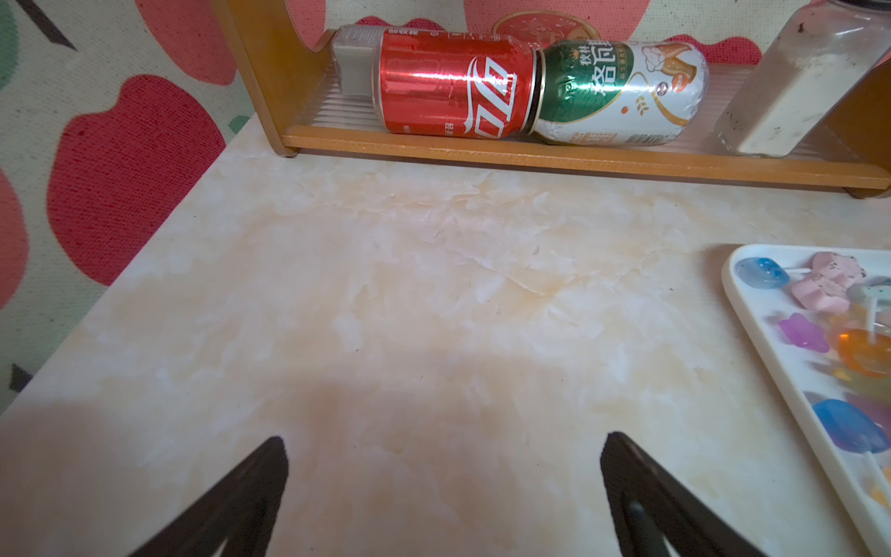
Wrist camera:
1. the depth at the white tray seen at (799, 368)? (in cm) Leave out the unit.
17
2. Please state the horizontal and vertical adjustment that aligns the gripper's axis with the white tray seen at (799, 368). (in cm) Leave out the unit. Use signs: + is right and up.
19, -3
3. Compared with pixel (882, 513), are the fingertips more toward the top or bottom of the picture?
top
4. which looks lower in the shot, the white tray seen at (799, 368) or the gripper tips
the gripper tips
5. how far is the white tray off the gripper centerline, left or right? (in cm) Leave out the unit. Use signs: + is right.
19
